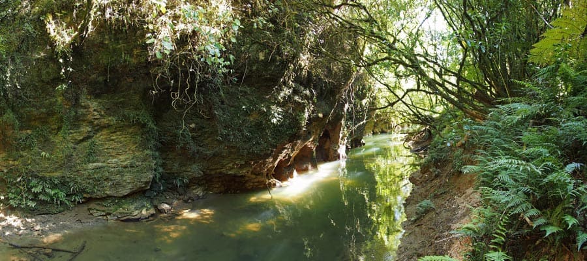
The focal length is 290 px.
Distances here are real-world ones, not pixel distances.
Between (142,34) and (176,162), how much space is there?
10.9 feet

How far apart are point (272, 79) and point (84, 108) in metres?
4.83

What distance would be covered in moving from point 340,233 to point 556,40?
4.56 m

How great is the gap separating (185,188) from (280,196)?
8.70ft

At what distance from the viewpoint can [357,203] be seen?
7785 millimetres

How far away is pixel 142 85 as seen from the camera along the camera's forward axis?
7.46m

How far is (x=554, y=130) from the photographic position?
2756mm

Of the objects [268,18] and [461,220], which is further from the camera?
[268,18]

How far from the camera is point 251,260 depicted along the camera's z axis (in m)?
5.02

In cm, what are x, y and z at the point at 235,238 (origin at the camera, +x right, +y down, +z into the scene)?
(-115, 213, 580)

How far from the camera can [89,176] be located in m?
6.52

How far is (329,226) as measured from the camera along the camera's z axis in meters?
6.41

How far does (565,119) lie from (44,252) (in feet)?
24.1

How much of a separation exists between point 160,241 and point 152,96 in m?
3.88

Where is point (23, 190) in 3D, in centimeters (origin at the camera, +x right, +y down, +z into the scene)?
(-539, 119, 586)

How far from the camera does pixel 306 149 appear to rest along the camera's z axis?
12359 mm

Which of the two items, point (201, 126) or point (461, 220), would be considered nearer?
point (461, 220)

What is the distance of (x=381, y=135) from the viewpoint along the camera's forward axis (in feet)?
98.5

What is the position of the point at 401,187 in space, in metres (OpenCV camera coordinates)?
(3.26, 1.72, 8.86)

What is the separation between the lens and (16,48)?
604 cm

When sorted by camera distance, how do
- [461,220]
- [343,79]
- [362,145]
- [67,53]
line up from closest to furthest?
[461,220]
[67,53]
[343,79]
[362,145]

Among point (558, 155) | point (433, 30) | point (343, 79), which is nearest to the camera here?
point (558, 155)
